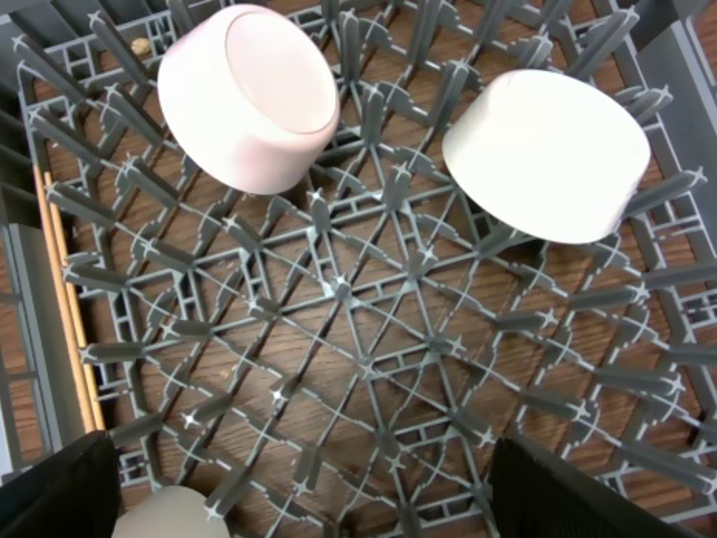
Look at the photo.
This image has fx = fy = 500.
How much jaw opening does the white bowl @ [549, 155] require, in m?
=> 0.104 metres
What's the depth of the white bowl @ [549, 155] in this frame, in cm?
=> 27.0 centimetres
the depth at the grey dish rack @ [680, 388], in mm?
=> 265 millimetres
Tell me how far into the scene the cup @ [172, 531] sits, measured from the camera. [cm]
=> 28.7 centimetres
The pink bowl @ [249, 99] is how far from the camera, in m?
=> 0.279 metres
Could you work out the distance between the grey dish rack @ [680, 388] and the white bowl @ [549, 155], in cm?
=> 14.3 centimetres
